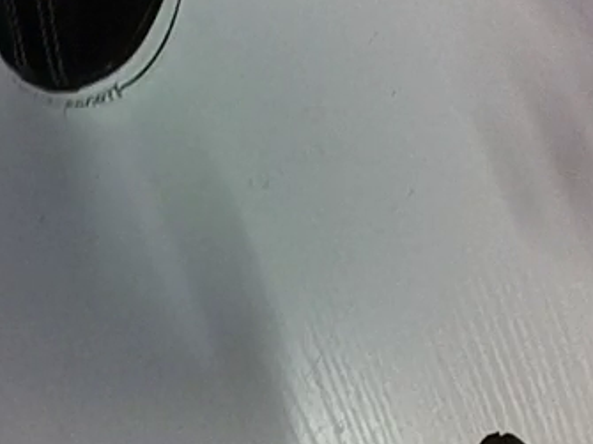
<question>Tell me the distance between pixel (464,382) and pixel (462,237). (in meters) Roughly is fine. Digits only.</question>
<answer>0.05</answer>
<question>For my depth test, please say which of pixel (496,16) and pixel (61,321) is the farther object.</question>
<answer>pixel (496,16)</answer>
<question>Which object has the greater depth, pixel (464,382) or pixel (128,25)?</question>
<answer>pixel (464,382)</answer>
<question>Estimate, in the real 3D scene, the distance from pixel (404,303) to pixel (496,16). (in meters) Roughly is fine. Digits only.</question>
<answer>0.13</answer>
